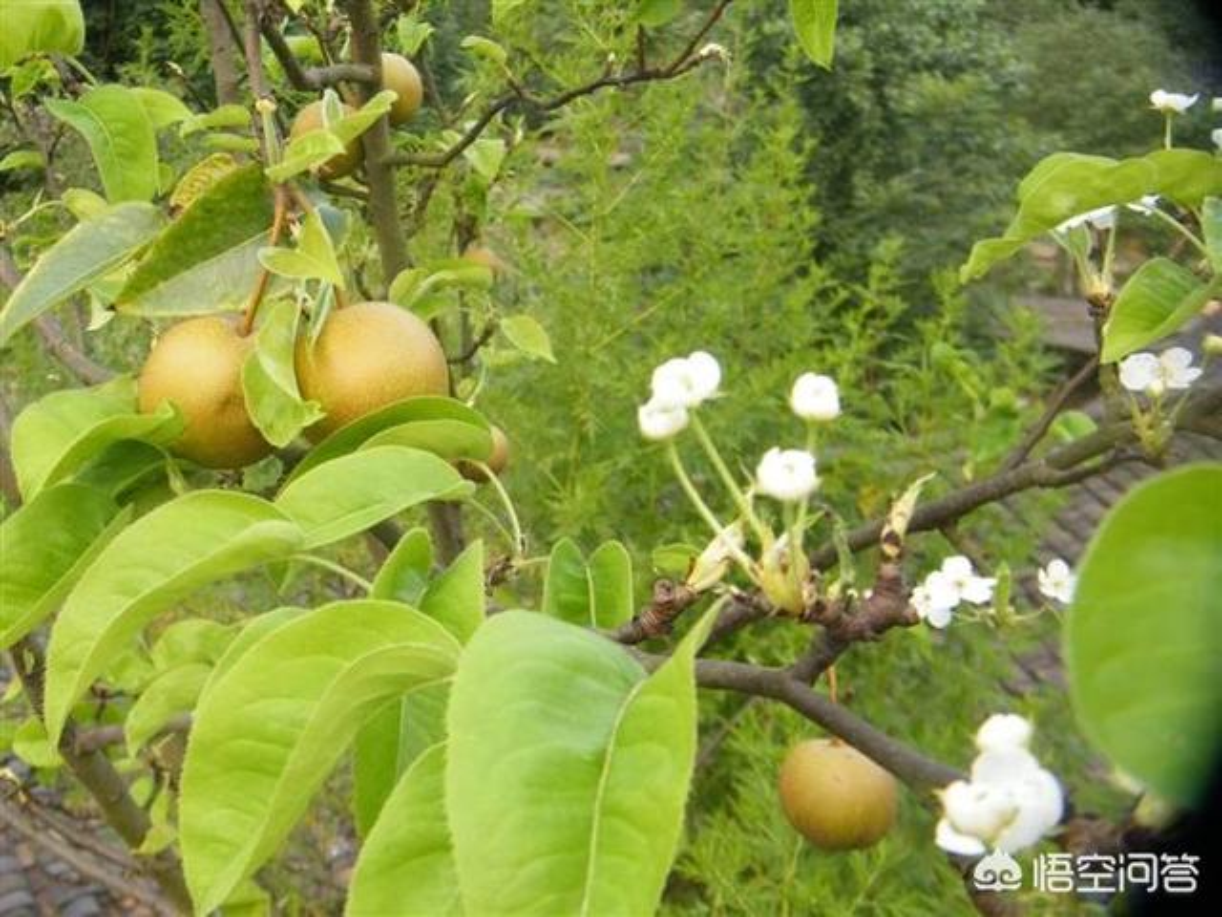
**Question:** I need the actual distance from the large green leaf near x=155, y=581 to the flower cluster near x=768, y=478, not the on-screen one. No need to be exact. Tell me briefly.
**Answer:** About 9in.

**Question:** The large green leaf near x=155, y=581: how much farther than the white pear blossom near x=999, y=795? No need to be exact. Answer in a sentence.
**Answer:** I'd say 5in.

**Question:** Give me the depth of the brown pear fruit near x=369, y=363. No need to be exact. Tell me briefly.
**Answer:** Maybe 32in.

